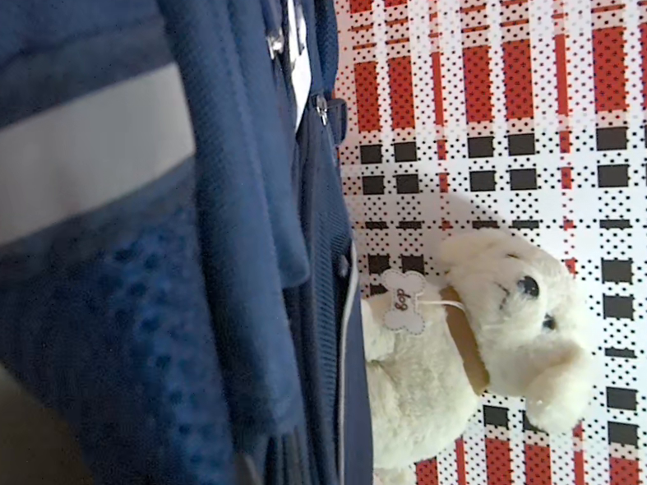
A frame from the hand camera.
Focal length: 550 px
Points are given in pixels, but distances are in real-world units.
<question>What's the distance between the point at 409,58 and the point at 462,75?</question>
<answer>50 mm</answer>
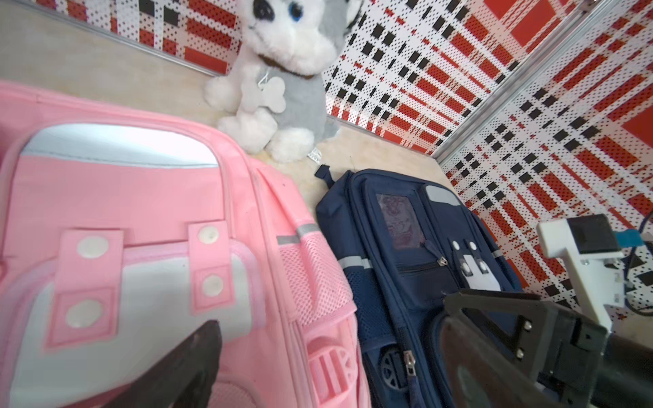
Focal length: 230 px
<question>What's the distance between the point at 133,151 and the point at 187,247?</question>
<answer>82 mm</answer>
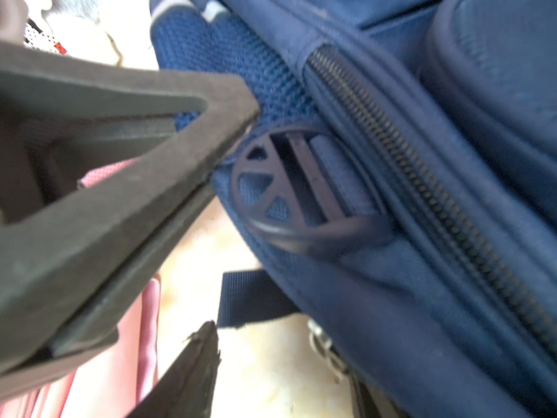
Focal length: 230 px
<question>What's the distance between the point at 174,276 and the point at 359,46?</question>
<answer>177 mm</answer>
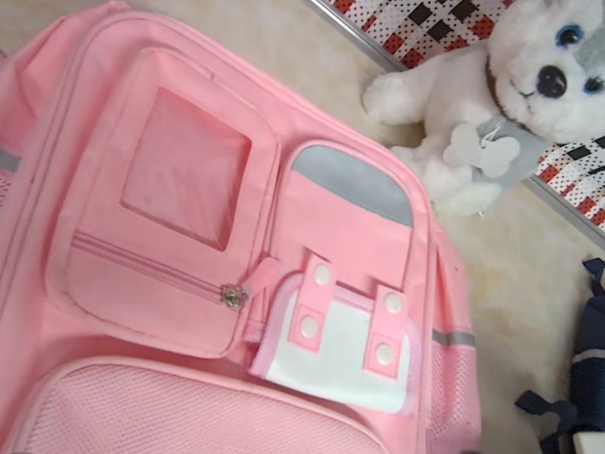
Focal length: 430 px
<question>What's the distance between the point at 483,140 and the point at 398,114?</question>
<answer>103 mm</answer>
